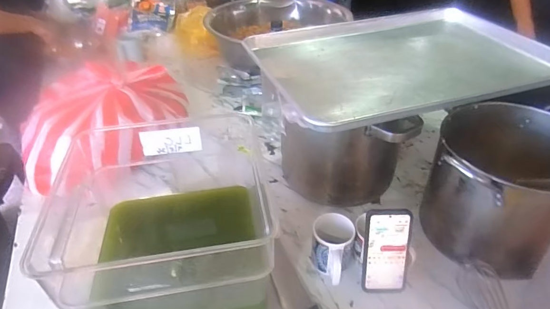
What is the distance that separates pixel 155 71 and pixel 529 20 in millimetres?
1361

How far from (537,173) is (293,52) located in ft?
1.89

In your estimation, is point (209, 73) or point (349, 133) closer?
point (349, 133)

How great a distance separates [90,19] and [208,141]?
1.14m

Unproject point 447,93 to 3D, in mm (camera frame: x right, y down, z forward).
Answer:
(327, -116, 718)

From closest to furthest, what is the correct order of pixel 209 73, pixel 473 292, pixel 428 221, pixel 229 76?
pixel 473 292, pixel 428 221, pixel 229 76, pixel 209 73

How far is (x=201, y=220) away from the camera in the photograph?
0.72 metres

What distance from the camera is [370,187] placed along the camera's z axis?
0.84 meters

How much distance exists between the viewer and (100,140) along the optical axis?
895 mm

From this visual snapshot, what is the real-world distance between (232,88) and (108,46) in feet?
2.38

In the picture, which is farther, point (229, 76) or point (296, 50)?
point (229, 76)

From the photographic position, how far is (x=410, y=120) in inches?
30.01

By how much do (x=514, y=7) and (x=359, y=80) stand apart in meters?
1.05

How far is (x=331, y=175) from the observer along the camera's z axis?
2.751 ft

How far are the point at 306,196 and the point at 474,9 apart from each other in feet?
6.30

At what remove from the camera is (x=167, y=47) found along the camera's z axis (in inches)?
62.92

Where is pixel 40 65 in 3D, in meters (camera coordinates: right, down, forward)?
(-1.001, -0.380, 1.613)

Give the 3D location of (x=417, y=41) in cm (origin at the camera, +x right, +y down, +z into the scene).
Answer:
(34.3, -27.4, 91.5)

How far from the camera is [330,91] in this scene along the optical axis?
2.336ft

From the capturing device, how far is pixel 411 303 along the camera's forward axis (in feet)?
2.29

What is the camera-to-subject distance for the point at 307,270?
0.76m

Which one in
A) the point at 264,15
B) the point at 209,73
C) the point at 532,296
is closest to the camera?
the point at 532,296
